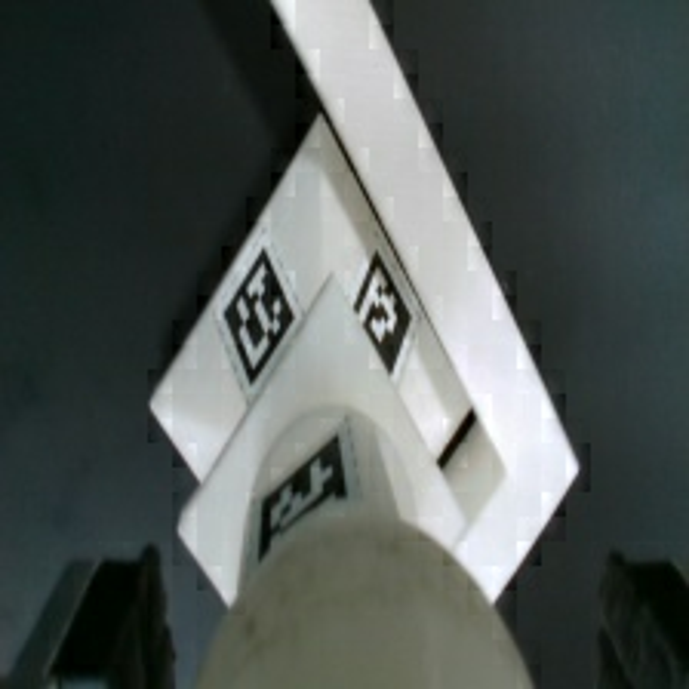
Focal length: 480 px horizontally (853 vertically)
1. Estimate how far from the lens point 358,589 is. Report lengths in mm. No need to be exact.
Looks like 65 mm.
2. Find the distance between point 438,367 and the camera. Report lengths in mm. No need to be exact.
I'd say 186 mm.
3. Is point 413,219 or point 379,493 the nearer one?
Point 379,493 is the nearer one.
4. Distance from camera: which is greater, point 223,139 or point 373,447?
Point 223,139 is further.
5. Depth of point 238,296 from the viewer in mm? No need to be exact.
Roughly 172 mm from the viewpoint.
